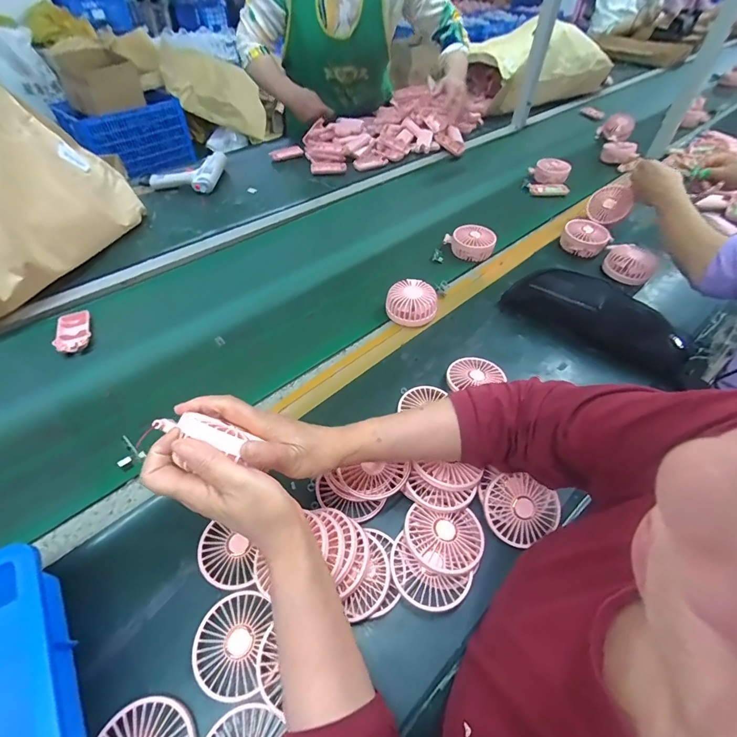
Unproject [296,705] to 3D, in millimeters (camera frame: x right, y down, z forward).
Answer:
(-53, 245, 280)

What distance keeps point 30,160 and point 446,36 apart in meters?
1.157

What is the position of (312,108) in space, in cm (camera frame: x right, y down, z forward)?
(-17.6, -82.0, 121.1)

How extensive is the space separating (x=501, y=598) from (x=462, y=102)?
1.184 meters

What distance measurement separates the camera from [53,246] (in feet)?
2.265

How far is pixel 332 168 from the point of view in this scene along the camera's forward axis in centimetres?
105.4

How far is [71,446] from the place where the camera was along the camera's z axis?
51.6cm

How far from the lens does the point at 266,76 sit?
118.7cm

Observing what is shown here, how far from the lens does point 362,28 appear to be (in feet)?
3.811

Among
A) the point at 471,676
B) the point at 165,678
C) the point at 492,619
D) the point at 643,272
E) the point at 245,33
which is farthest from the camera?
the point at 245,33

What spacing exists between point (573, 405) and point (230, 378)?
1.635ft

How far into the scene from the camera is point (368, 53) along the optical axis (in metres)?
1.210

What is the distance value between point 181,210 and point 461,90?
2.588 ft

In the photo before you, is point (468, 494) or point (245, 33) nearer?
point (468, 494)

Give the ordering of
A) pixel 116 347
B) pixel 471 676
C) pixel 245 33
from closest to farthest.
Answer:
pixel 471 676 → pixel 116 347 → pixel 245 33

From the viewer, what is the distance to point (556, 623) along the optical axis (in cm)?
24.9

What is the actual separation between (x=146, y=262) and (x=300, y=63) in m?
0.889

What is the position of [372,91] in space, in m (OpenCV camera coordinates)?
(0.013, -0.939, 1.302)

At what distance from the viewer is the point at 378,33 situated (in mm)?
1189

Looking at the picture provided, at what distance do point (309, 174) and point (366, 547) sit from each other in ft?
3.252

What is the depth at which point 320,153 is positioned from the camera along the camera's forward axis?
43.08 inches

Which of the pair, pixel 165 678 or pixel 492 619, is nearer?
pixel 492 619

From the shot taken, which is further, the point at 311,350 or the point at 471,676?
the point at 311,350
